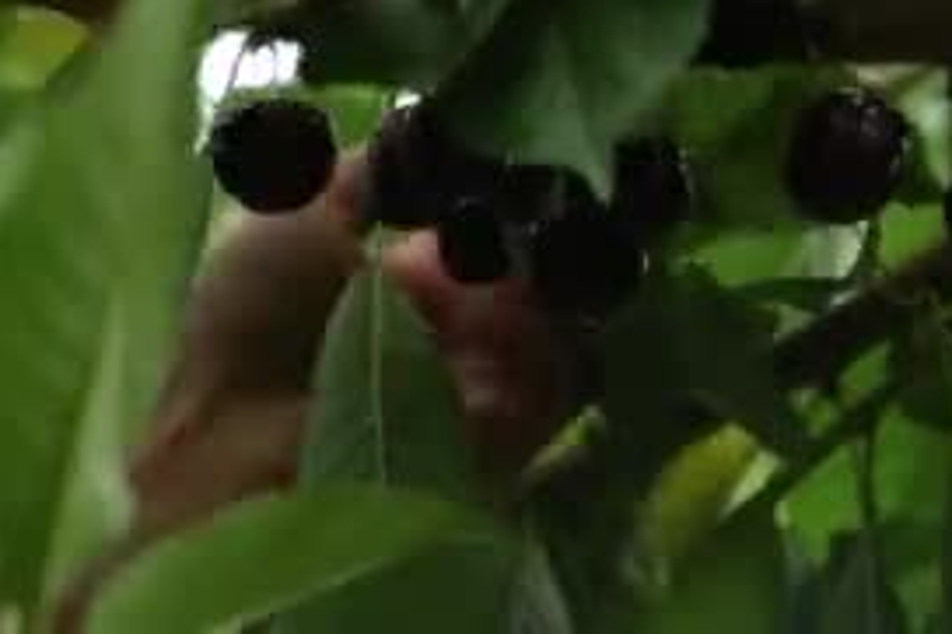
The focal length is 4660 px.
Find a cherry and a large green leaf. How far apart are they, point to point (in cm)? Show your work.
Cherry: at (274, 155), depth ≈ 96.1 cm
Large green leaf: at (82, 278), depth ≈ 62.1 cm
Offset across the image ≈ 1.9 cm
Depth offset = 96.1 − 62.1 = 34.0 cm
Straight-line distance = √(offset across the image² + depth offset²) = √(1.9² + 34.0²) = 34.1 cm
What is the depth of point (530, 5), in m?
0.90
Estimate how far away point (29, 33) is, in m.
1.04
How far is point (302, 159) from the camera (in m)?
0.96
